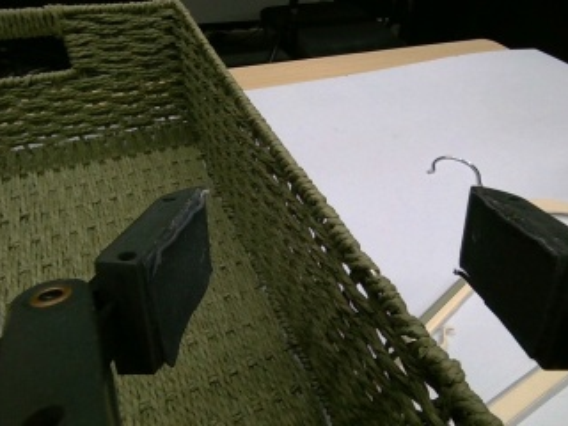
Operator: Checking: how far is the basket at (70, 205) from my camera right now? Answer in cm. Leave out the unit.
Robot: 30.7
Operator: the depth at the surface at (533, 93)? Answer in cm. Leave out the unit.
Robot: 52.1
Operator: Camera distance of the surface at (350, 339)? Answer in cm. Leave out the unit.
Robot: 16.0
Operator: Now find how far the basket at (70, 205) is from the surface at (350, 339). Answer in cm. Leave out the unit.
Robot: 24.8
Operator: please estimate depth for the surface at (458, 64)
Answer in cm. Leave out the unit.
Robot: 56.9
